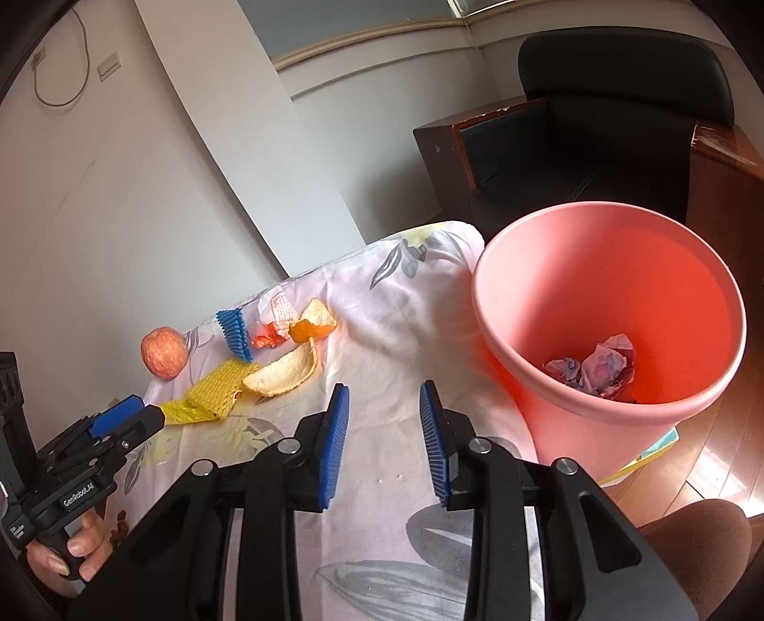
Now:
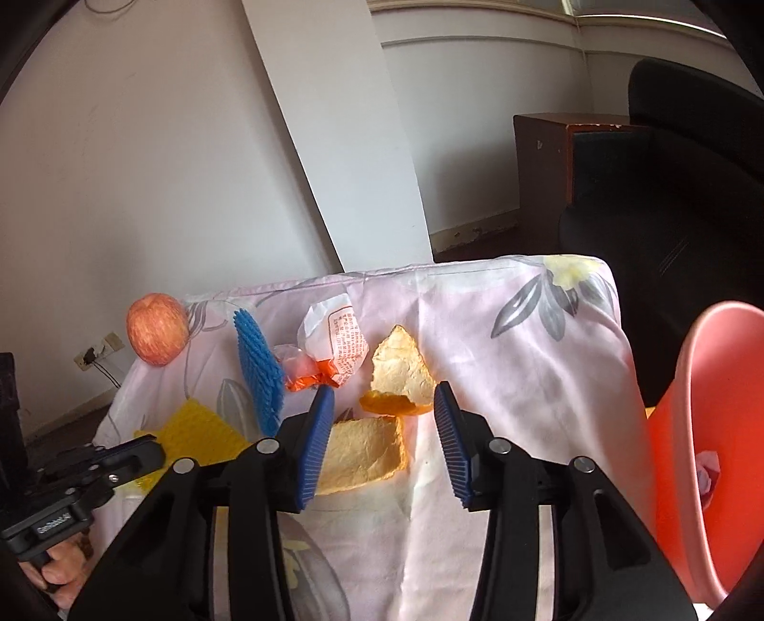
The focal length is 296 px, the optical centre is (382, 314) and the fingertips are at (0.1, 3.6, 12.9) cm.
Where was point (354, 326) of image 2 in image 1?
[285, 301]
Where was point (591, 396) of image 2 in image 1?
[428, 299]
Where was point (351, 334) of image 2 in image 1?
[284, 306]
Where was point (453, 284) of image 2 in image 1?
[345, 266]
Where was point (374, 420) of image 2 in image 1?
[301, 347]
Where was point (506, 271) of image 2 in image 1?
[376, 248]
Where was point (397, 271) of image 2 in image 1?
[313, 269]
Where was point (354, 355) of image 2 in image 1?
[288, 318]
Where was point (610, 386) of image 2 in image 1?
[442, 290]
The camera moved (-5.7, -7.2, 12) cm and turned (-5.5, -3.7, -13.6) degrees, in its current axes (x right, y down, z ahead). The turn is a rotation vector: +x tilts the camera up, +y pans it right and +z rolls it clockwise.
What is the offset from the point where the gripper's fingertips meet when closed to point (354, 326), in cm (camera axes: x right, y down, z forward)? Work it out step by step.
Match in image 1: (285, 301)
Lens distortion: small
With the camera's turn undone = (285, 301) rotated by (5.5, 3.7, 13.6) degrees = (314, 253)
Disparity in y = 253 - 326 = -73 px
Pixels from centre = 253 - 314 = -61 px
Depth = (focal length · move down - pixels from centre · move ahead) / disparity = (296 · (-7.2) - (-61) · 12) / (-73) = (-2131.2 - (-732)) / (-73) = -1399.2 / (-73) = 19.2 cm
Right of the camera = (x - centre x) · depth / focal length = (354 - 382) · 19.2 / 296 = -1.8 cm
Down from the camera = (y - centre y) · depth / focal length = (326 - 314) · 19.2 / 296 = 0.8 cm
From the fingertips = (right, down, depth) - fingertips = (-1.8, 0.8, 19.2) - (0.1, 3.6, 12.9) = (-1.9, -2.8, 6.3) cm
If I closed now, would that point be between the fingertips? no
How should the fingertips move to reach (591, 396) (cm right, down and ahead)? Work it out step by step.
Match in image 1: (428, 299)
Lens distortion: too large to triangulate
Depth ≈ 13.3 cm
Right of the camera ≈ 12.0 cm
Down from the camera ≈ 4.7 cm
From the fingertips = (right, down, depth) - fingertips = (12.0, 4.7, 13.3) - (0.1, 3.6, 12.9) = (11.9, 1.1, 0.4) cm
If I closed now, would that point be between the fingertips? no
